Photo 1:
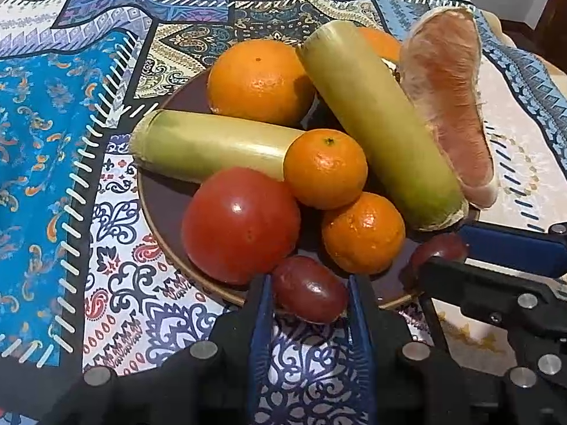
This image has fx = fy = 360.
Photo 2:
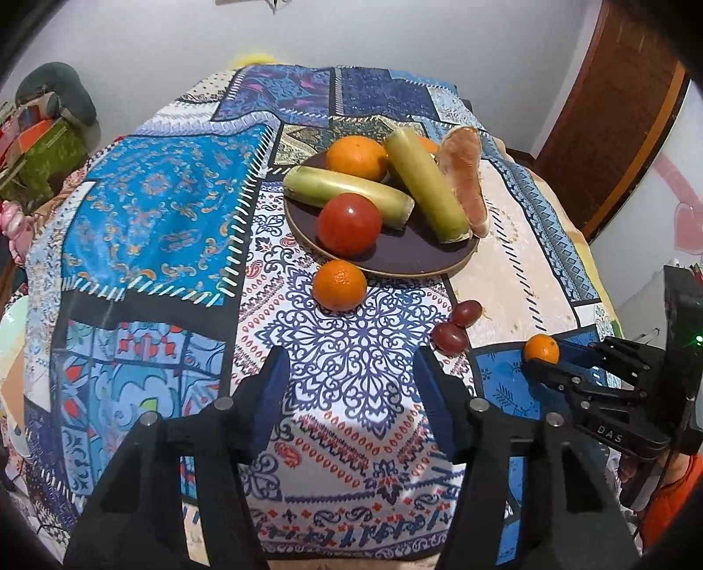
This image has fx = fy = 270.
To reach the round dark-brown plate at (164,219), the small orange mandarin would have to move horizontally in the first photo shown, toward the left.
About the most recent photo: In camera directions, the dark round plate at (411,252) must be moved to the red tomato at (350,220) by 53 millimetres left, 17 millimetres up and 46 millimetres back.
